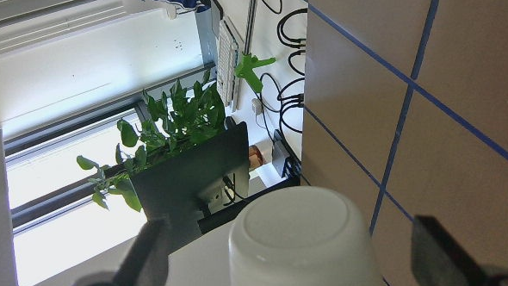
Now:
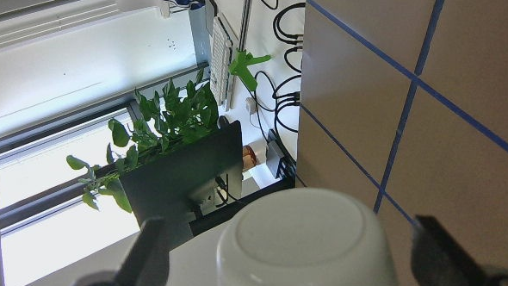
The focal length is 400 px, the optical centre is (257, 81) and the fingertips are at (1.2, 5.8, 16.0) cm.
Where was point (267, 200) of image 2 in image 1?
[268, 196]
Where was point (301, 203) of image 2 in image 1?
[298, 199]
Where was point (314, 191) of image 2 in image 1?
[310, 189]
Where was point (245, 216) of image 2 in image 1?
[251, 209]
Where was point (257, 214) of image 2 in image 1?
[260, 207]
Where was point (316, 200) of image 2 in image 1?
[310, 196]
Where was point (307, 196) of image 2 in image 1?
[303, 193]
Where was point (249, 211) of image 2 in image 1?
[254, 206]
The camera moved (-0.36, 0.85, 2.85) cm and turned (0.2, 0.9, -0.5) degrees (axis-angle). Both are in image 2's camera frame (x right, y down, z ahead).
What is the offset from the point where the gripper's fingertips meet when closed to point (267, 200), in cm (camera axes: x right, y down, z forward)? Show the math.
In image 1: (268, 196)
Lens distortion: small
Without the rotation = (268, 196) rotated by (-0.2, -0.9, 0.5) degrees = (261, 198)
Disparity in x = 261 - 267 = -6 px, too small to triangulate
Estimated depth: about 14.8 cm
Right of the camera = (x - centre x) * depth / focal length = (267 - 257) * 14.8 / 400 = 0.4 cm
Down from the camera = (y - centre y) * depth / focal length = (200 - 81) * 14.8 / 400 = 4.4 cm
From the fingertips = (right, down, depth) - fingertips = (0.4, 4.4, 14.8) - (1.2, 5.8, 16.0) = (-0.8, -1.4, -1.2) cm
Would the fingertips close on that exact spot? maybe
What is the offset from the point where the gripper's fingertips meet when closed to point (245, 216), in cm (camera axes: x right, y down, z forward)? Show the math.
In image 1: (251, 209)
Lens distortion: small
Without the rotation = (251, 209) rotated by (-0.2, -0.9, 0.5) degrees = (244, 211)
Disparity in y = 211 - 216 = -5 px, too small to triangulate
Estimated depth: about 14.0 cm
Right of the camera = (x - centre x) * depth / focal length = (245 - 257) * 14.0 / 400 = -0.4 cm
Down from the camera = (y - centre y) * depth / focal length = (216 - 81) * 14.0 / 400 = 4.7 cm
From the fingertips = (right, down, depth) - fingertips = (-0.4, 4.7, 14.0) - (1.2, 5.8, 16.0) = (-1.6, -1.1, -2.0) cm
Would the fingertips close on that exact spot? maybe
